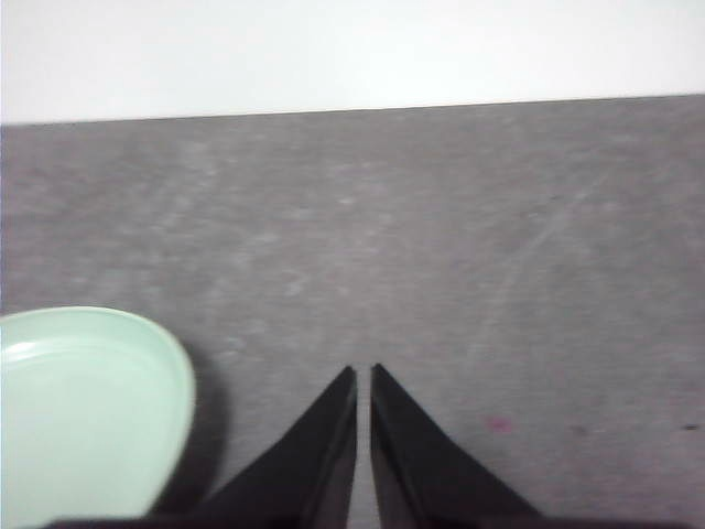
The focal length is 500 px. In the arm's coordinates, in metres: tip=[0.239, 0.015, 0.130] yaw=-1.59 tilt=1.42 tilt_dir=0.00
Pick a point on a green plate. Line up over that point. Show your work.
Green plate: pixel (99, 380)
Going straight down, the gripper lands: below the picture
Offset right in the picture ≈ -0.163 m
Offset up in the picture ≈ 0.122 m
Picture right, in the arm's axes = (cos(yaw), sin(yaw)) = (cos(-1.59), sin(-1.59)) = (-0.019, -1.000)
Picture up, in the arm's axes = (-sin(yaw), cos(yaw)) = (1.000, -0.019)
Move = offset right × picture right + offset up × picture up = -0.163 × (-0.019, -1.000) + 0.122 × (1.000, -0.019) = (0.125, 0.161) m
Target = tip + move = (0.239, 0.015) + (0.125, 0.161) = (0.364, 0.176) m
Length of the move = √(0.125² + 0.161²) = 0.204 m
Already lined up (within 0.02 m)? 0.204 ≥ 0.02, so no
